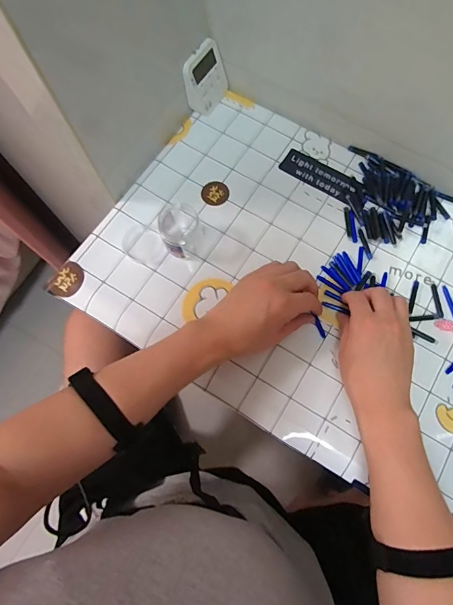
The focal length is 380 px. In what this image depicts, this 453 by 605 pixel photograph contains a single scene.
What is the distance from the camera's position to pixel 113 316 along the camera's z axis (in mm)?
519

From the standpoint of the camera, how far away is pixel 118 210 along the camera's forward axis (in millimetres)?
557

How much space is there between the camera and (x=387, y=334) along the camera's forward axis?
0.393m

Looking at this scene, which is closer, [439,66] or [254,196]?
[439,66]

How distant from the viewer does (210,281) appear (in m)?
0.522

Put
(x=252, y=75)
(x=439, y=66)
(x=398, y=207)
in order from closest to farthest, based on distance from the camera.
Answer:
(x=439, y=66)
(x=398, y=207)
(x=252, y=75)

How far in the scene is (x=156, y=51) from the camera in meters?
0.525

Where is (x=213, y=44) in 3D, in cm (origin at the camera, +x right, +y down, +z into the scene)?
(-1.7, -37.7, 57.0)

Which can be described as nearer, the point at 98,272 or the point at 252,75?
the point at 98,272

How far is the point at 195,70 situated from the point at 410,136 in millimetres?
318

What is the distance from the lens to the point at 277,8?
0.483 meters

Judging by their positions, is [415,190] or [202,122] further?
[202,122]

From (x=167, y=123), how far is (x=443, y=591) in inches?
25.44

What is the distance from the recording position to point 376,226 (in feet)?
1.743

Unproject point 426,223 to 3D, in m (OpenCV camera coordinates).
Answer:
(0.288, -0.113, 0.527)

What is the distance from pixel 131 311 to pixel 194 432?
821mm

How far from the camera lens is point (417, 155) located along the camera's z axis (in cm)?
52.0

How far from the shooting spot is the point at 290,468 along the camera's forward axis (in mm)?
1176

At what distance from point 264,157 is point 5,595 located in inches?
22.16

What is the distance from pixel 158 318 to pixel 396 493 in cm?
33.8

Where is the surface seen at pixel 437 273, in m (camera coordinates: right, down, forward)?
(0.294, -0.040, 0.507)

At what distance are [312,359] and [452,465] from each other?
8.09 inches

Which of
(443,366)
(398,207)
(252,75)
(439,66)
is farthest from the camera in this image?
(252,75)
